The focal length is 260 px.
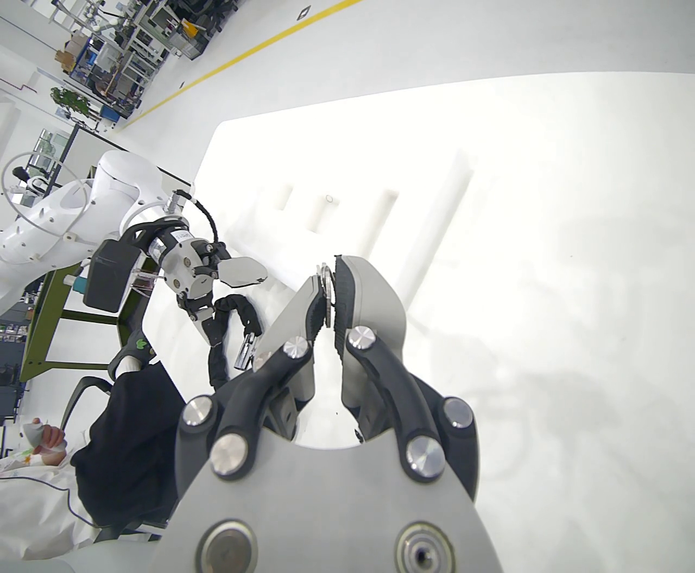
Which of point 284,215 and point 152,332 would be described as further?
point 152,332

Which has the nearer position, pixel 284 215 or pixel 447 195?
pixel 447 195

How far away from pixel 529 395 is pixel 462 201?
18.4 centimetres

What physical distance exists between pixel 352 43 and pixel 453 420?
79.15 inches

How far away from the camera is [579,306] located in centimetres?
18.8

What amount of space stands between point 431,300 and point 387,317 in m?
0.180

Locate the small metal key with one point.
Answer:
(326,273)

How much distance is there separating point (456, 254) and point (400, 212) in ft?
0.228

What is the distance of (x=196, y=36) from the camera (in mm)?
3691

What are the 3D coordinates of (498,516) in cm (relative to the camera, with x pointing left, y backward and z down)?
(-13.3, -19.0, 18.8)

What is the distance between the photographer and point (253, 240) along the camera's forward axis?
0.401 metres

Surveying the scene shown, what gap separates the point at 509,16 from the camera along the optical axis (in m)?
0.896

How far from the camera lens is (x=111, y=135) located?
552.4 centimetres

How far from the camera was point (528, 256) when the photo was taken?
215mm

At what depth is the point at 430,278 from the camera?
10.36 inches

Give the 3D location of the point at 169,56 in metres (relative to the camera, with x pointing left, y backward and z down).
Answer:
(3.329, -4.925, -4.562)

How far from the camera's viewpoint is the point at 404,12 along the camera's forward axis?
1.256m

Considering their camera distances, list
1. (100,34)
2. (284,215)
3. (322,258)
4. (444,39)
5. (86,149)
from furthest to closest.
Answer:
(100,34), (86,149), (444,39), (284,215), (322,258)
